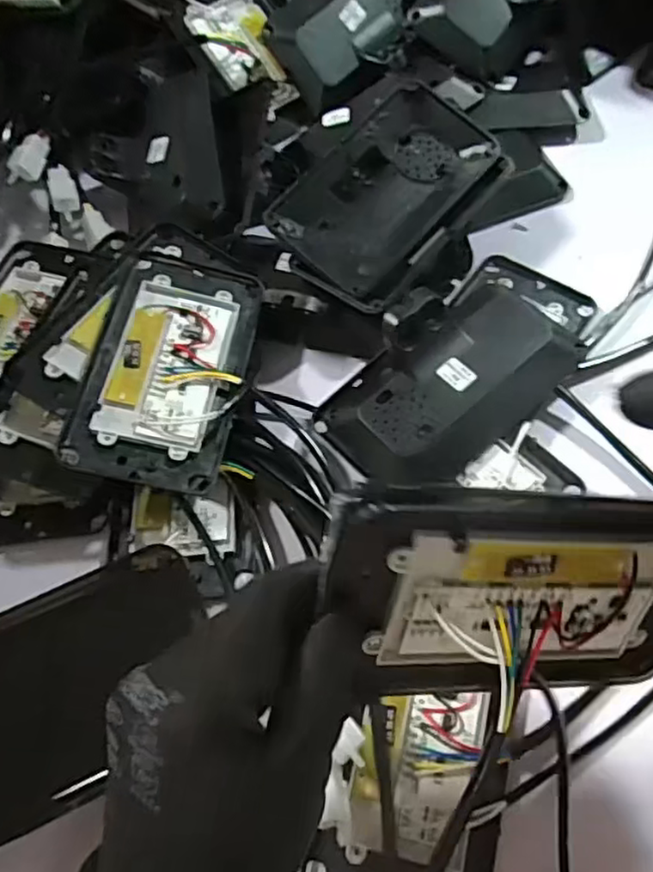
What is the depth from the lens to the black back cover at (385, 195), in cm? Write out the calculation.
Edges: (468, 117), (310, 275)
Real span across the line of sight: about 15.3 cm
Apparent span = sqrt((468 - 310)^2 + (275 - 117)^2) = 223 px
Focal length: about 670 px
Distance from the camera = focal length * real span / apparent span = 670 * 15.3 / 223 = 46.0 cm
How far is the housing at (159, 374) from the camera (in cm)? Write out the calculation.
Edges: (195, 265), (133, 484)
Real span across the line of sight: about 14.2 cm
Apparent span = sqrt((195 - 133)^2 + (484 - 265)^2) = 228 px
Distance from the camera = focal length * real span / apparent span = 670 * 14.2 / 228 = 41.7 cm
